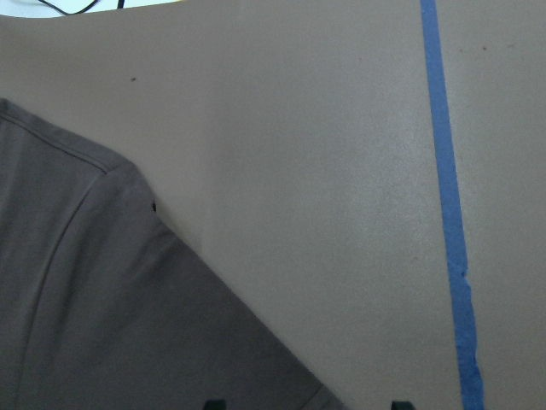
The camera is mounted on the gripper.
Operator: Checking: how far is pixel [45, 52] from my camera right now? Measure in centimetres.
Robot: 33.1 cm
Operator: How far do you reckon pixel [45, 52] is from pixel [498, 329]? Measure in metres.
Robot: 0.382 m
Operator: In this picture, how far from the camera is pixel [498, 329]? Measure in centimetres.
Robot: 19.0 cm
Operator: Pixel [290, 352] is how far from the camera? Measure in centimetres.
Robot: 20.3 cm
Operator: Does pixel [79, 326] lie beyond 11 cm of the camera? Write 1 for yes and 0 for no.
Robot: 1
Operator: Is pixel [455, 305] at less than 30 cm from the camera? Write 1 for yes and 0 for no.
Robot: 1
